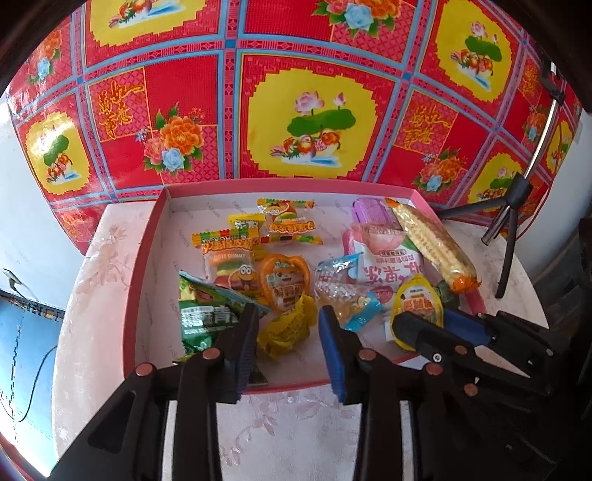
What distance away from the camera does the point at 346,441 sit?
0.342ft

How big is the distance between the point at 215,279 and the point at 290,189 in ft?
0.386

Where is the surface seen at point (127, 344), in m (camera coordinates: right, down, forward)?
(-0.093, 0.054, 0.100)

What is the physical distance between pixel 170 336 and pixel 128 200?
17.5cm

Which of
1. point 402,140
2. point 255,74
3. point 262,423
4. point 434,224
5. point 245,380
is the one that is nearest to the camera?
point 245,380

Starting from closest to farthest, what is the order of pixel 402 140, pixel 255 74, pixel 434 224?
pixel 255 74, pixel 434 224, pixel 402 140

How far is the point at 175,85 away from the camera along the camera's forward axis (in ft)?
0.421

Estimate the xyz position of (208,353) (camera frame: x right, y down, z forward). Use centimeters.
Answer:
(-2.9, 3.9, 7.6)

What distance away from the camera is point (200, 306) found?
4.32 inches

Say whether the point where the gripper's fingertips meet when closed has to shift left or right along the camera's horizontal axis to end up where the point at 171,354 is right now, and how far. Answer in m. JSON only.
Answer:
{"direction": "left", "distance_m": 0.076}

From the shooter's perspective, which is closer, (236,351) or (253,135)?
(236,351)

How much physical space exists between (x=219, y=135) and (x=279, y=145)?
55 mm

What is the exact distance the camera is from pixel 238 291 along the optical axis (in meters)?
0.143

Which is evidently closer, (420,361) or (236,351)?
(236,351)

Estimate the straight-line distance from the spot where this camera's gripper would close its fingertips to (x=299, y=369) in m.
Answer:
0.043

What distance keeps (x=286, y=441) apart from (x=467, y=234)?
341 millimetres

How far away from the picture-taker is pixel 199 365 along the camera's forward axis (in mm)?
69

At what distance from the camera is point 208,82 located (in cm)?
13.3

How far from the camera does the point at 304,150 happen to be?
0.193 metres

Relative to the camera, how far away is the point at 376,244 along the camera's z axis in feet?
0.557

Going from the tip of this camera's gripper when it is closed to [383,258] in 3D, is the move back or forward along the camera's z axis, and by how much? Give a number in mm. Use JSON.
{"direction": "forward", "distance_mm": 33}

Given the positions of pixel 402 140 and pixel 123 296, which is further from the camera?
pixel 402 140

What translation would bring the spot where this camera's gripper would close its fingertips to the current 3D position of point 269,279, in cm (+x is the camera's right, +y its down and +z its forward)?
(-1.1, -1.6, 2.3)

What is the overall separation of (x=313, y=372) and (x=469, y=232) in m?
0.310

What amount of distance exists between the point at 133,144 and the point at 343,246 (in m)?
0.224

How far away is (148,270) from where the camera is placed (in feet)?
0.482

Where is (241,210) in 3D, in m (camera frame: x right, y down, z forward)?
(-0.043, -0.040, 0.214)
